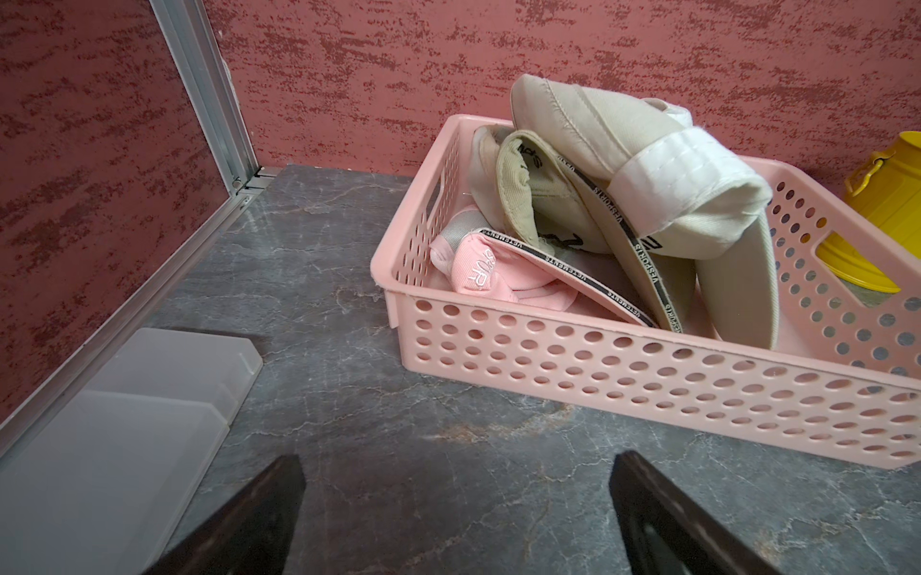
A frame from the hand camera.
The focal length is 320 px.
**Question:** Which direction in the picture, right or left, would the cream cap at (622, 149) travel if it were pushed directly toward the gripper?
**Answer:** left

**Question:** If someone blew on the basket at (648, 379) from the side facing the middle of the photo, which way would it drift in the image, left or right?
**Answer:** right

